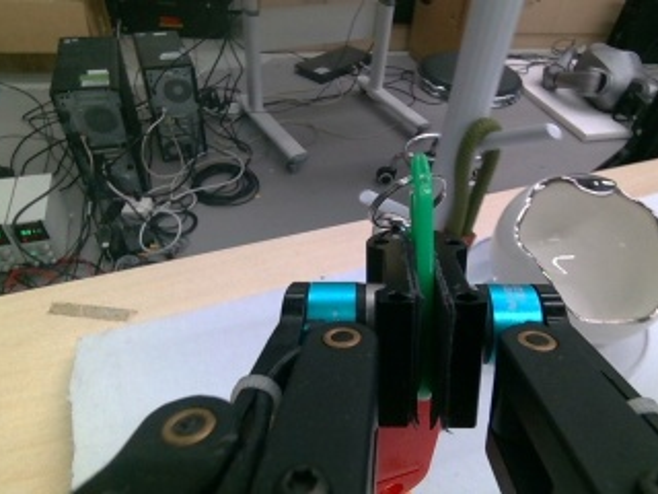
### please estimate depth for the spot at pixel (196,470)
5.1 centimeters

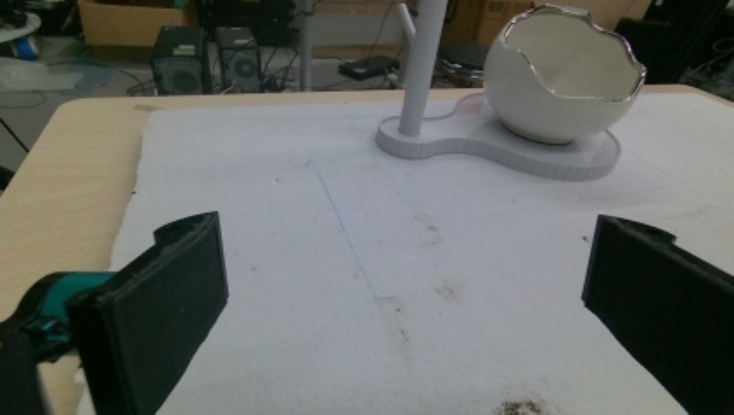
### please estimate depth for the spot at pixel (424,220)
27.3 centimeters

